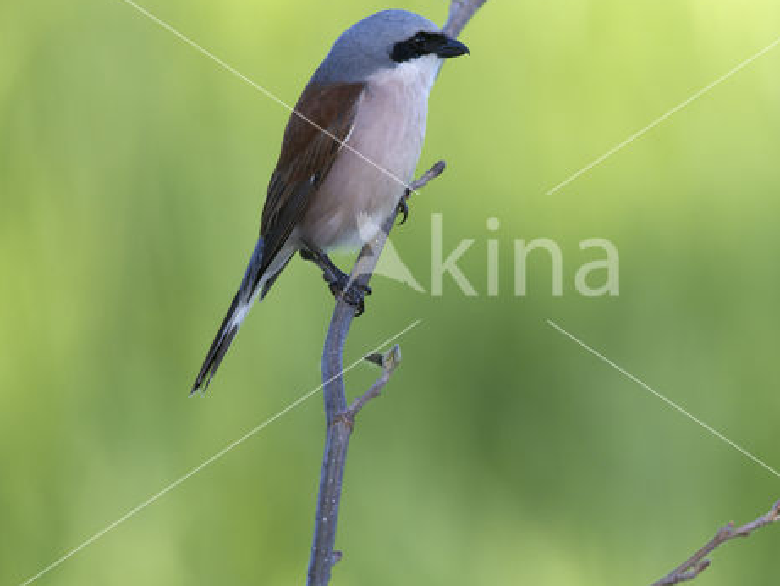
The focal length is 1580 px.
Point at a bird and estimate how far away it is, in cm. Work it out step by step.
Location: (344, 160)
Edge pixels: (205, 390), (422, 17)
Apparent size = √((422 − 205)² + (390 − 17)²) = 432 px
Physical size ≈ 16.0 cm
Depth = focal length × physical size / apparent size = 1580 × 16.0 / 432 = 58.5 cm
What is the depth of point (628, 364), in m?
0.592
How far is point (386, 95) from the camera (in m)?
0.583
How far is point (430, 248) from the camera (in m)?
0.605
